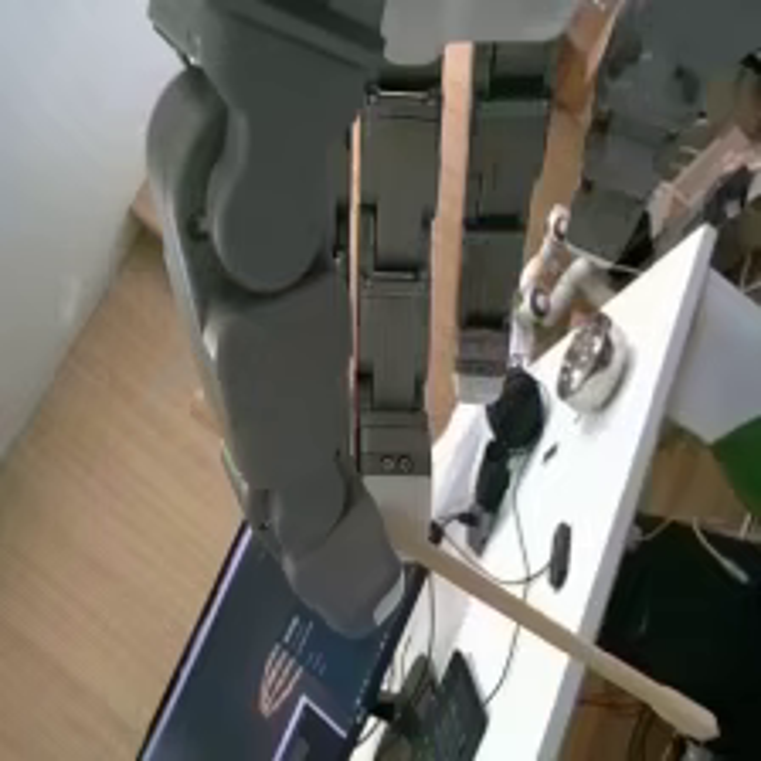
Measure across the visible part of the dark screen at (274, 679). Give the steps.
True size ≈ 31.5 cm
Opposite edges: (190, 642), (358, 716)
Size in pixels = √((358 - 190)² + (716 - 642)²) = 184 px
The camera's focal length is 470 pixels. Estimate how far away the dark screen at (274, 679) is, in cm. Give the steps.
Distance from the camera = focal length · true size / size in pixels = 470 · 31.5 / 184 = 80.5 cm
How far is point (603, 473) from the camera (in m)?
0.56
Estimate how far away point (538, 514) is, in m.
0.69
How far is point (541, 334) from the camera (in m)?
2.60
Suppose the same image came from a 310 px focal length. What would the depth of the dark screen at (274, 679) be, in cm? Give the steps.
Distance from the camera = focal length · true size / size in pixels = 310 · 31.5 / 184 = 53.1 cm
